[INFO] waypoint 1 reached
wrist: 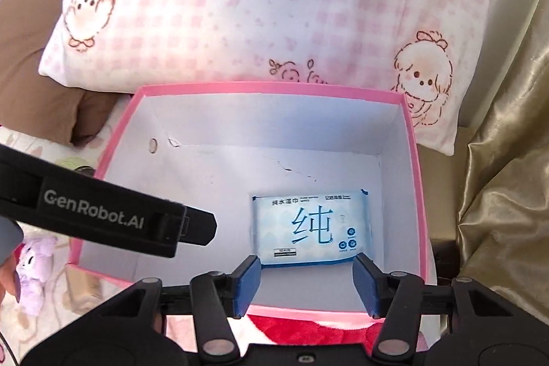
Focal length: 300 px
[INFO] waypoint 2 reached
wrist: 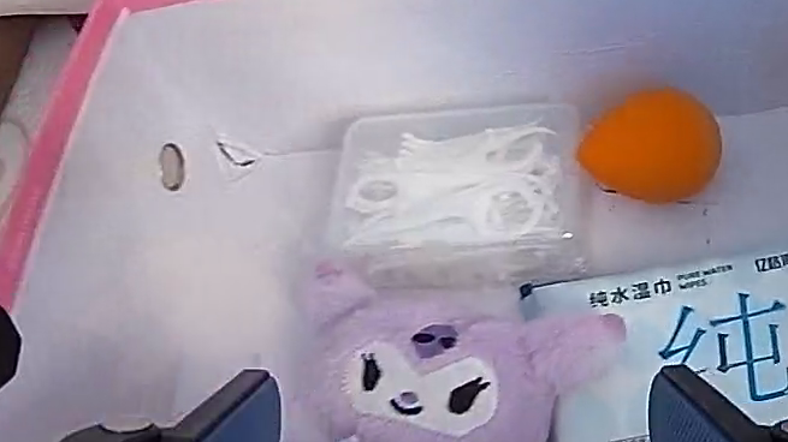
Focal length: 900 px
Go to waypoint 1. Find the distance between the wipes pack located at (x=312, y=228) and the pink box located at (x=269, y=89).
14 centimeters.
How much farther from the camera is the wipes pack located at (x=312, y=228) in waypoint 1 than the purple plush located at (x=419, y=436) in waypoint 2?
4 centimeters.
